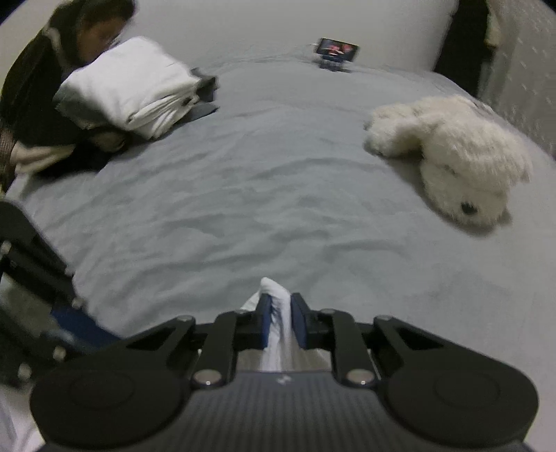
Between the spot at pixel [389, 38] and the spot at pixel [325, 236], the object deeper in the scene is the spot at pixel [389, 38].
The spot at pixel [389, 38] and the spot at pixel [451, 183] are 1766 mm apart.
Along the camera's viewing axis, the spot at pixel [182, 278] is 176 mm out.
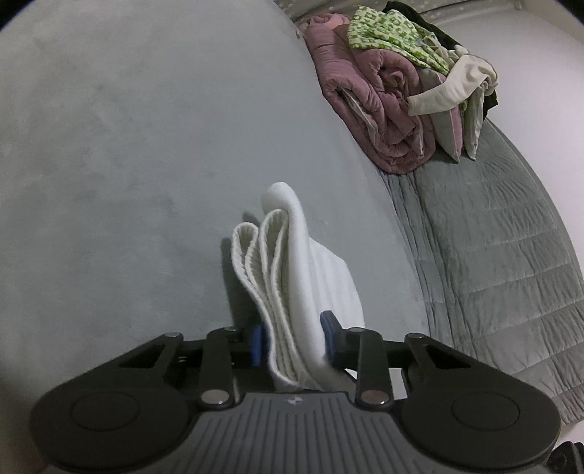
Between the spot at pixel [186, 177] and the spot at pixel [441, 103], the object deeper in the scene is the spot at pixel [441, 103].
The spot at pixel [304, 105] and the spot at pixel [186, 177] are 401 mm apart.
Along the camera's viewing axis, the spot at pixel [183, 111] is 173 mm out.
